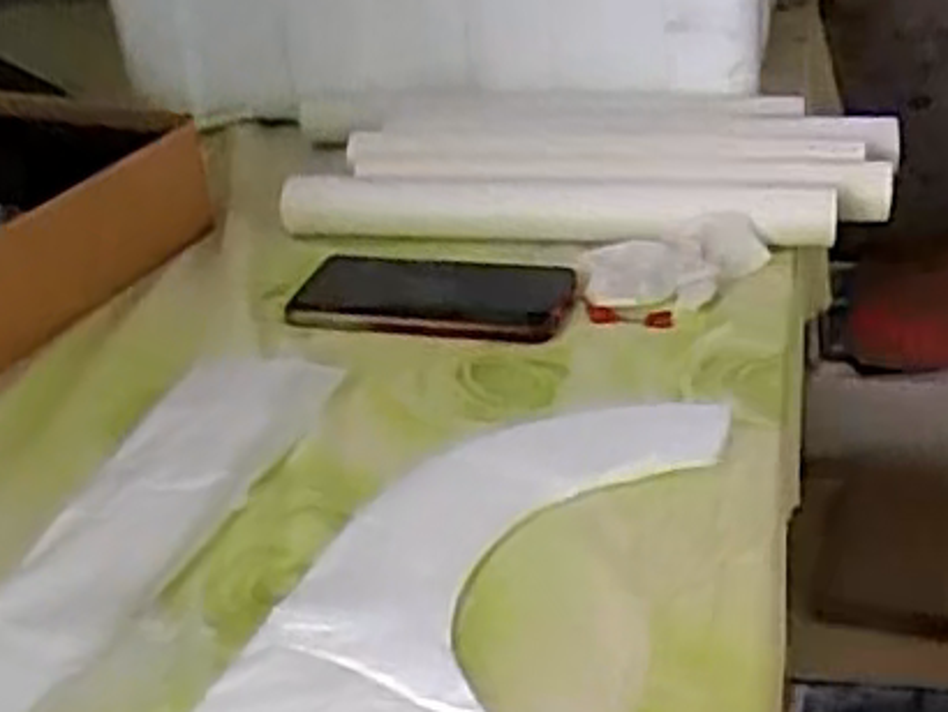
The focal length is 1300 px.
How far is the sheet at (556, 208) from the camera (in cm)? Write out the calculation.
Edge pixels: (277, 205), (837, 219)
Actual size ≈ 35.3 cm
Size in pixels = sqrt((837 - 277)^2 + (219 - 205)^2) = 560 px
Depth = focal length * actual size / size in pixels = 1300 * 35.3 / 560 = 81.9 cm
